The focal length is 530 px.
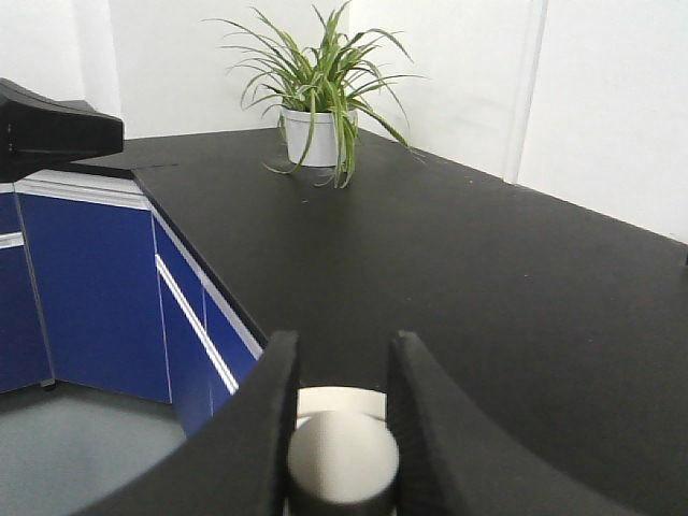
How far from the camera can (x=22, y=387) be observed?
1.501 metres

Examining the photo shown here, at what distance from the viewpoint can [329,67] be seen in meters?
1.150

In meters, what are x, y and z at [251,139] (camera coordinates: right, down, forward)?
(-0.254, -0.282, 1.492)

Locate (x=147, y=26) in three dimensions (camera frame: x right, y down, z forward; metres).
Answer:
(-0.496, -0.547, 1.377)

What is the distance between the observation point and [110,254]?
1.283 metres

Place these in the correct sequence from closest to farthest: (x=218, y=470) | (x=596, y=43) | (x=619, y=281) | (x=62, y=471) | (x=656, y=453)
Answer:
(x=218, y=470), (x=656, y=453), (x=619, y=281), (x=596, y=43), (x=62, y=471)

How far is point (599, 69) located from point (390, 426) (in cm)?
105.8

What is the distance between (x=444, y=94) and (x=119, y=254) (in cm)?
88.7

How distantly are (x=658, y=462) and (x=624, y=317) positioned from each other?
0.252m

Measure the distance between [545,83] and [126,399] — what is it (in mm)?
1386

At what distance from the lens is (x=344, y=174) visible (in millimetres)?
1211

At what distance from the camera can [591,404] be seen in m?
0.527

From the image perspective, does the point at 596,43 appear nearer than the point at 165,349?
Yes

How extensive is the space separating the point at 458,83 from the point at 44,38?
4.693ft

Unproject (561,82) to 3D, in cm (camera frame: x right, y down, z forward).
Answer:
(43.2, -31.2, 106.0)

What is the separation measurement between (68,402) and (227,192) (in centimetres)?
93.2

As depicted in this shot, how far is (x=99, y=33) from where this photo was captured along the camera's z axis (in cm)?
147.3

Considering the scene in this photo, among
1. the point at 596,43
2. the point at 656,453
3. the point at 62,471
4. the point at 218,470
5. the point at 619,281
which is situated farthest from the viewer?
the point at 62,471

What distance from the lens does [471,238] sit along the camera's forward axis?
0.898m

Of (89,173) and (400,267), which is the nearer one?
(400,267)

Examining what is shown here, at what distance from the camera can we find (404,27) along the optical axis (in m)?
1.444

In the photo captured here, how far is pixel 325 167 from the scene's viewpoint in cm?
126.1
